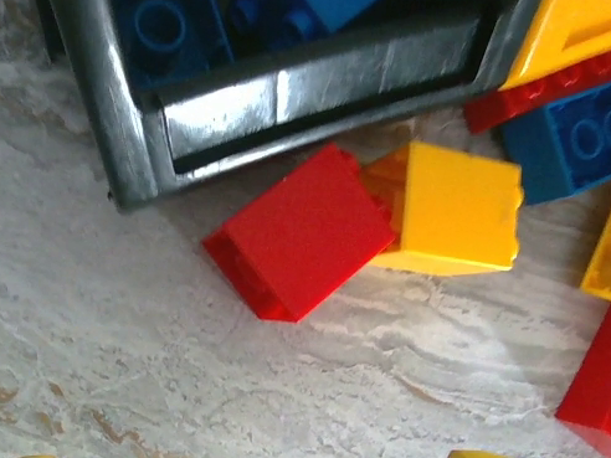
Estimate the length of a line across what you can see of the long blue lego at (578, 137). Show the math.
Physical size ≈ 3.1 cm
Edge pixels: (565, 99), (595, 185)
Apparent size = √((595 − 565)² + (185 − 99)²) = 91 px
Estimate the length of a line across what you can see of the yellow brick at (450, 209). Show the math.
Physical size ≈ 4.0 cm
Edge pixels: (386, 205), (515, 215)
Apparent size = √((515 − 386)² + (215 − 205)²) = 129 px
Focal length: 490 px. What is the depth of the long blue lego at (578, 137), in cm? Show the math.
Distance from the camera = focal length × physical size / apparent size = 490 × 3.1 / 91 = 16.7 cm
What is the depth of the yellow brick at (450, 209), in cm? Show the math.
Distance from the camera = focal length × physical size / apparent size = 490 × 4.0 / 129 = 15.2 cm
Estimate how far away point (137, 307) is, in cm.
14.6
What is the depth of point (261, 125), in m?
0.121
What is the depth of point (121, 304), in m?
0.144
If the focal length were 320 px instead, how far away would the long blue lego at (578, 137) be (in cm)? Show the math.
Distance from the camera = focal length × physical size / apparent size = 320 × 3.1 / 91 = 10.9 cm
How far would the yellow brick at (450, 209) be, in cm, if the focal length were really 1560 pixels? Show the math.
Distance from the camera = focal length × physical size / apparent size = 1560 × 4.0 / 129 = 48.4 cm
